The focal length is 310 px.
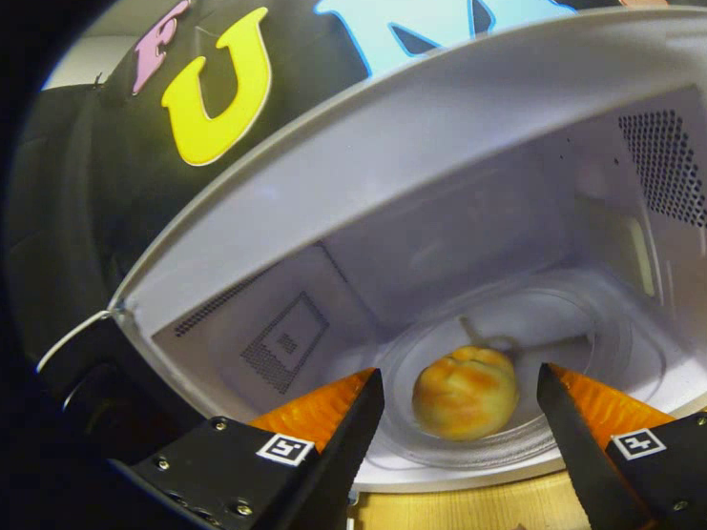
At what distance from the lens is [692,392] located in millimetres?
78

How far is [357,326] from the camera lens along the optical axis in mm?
333

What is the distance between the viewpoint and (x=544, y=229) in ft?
0.91

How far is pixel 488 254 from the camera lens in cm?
30.8

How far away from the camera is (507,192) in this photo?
0.28 metres

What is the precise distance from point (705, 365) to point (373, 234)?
1.049 feet

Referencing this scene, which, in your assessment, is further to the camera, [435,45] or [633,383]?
[435,45]

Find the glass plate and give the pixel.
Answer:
[605,342]

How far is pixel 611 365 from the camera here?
5.59 inches

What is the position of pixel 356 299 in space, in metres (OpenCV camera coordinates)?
(0.002, 0.044, 0.347)

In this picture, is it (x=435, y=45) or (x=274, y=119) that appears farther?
(x=274, y=119)

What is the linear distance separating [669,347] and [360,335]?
28.4 cm

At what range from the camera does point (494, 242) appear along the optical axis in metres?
0.30

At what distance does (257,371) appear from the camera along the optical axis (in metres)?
0.21

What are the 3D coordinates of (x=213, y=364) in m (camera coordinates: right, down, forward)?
(-0.093, 0.068, 0.172)

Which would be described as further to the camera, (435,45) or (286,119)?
(286,119)

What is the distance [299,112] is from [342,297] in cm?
31.2

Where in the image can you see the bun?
[465,392]

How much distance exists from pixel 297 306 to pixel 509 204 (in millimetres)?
239
